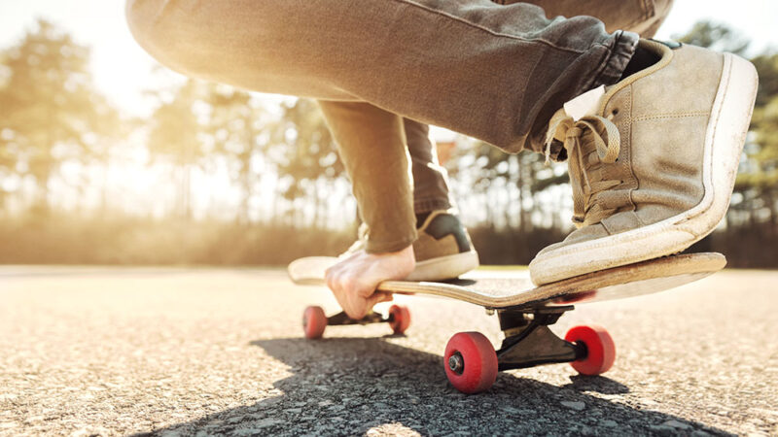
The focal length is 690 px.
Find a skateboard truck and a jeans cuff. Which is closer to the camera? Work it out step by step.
Skateboard truck: pixel (341, 319), depth ≈ 133.6 cm
Jeans cuff: pixel (618, 58), depth ≈ 71.7 cm
Depths: 71.7 < 133.6
Closer: jeans cuff
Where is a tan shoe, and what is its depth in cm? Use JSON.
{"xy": [651, 160], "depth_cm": 70.2}
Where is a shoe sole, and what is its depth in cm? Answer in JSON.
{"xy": [688, 220], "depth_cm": 65.5}
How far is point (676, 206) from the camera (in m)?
0.667
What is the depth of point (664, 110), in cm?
71.1
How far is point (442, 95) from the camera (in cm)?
75.5
